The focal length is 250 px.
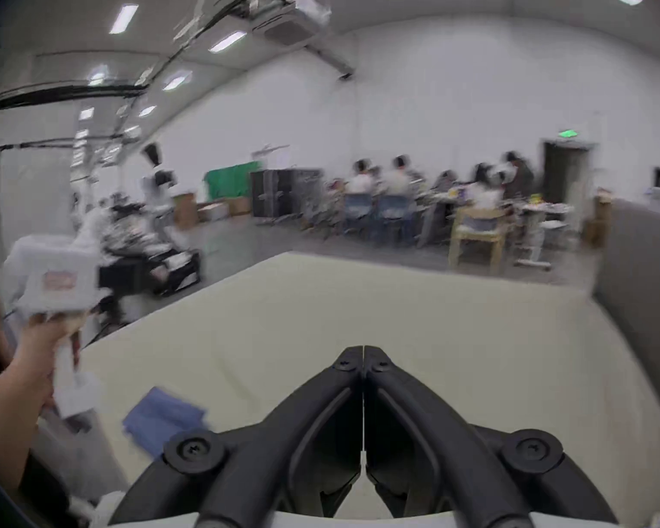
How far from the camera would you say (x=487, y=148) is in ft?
14.14

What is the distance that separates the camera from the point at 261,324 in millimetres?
909

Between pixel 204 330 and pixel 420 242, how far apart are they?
331.1 centimetres

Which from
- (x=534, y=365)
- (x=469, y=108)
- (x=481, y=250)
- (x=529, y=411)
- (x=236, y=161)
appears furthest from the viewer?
(x=236, y=161)

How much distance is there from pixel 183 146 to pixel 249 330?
10518mm

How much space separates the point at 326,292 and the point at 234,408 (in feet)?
2.27

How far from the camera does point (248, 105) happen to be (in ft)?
24.07

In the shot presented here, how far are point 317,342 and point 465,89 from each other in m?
6.19

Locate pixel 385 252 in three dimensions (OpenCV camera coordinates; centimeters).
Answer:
(75.2, -15.1, 328.9)

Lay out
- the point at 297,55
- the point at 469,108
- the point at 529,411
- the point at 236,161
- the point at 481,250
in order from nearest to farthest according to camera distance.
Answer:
the point at 529,411 → the point at 481,250 → the point at 469,108 → the point at 297,55 → the point at 236,161

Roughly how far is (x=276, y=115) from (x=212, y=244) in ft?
16.65

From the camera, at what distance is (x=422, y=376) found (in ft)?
1.96

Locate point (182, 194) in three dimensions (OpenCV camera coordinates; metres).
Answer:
(-4.131, -1.822, 5.906)

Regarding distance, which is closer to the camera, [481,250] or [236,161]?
[481,250]

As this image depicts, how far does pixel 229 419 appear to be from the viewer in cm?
50.2

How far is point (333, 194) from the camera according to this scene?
409.1 centimetres

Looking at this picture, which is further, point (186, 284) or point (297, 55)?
point (297, 55)

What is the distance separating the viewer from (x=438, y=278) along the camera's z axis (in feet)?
3.92

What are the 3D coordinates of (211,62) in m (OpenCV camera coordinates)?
(-4.179, -6.403, 5.634)

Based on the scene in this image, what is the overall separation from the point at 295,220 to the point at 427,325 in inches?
224.48

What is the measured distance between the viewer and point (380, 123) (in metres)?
5.41

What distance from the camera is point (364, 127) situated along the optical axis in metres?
5.65

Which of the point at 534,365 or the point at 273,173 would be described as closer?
the point at 534,365
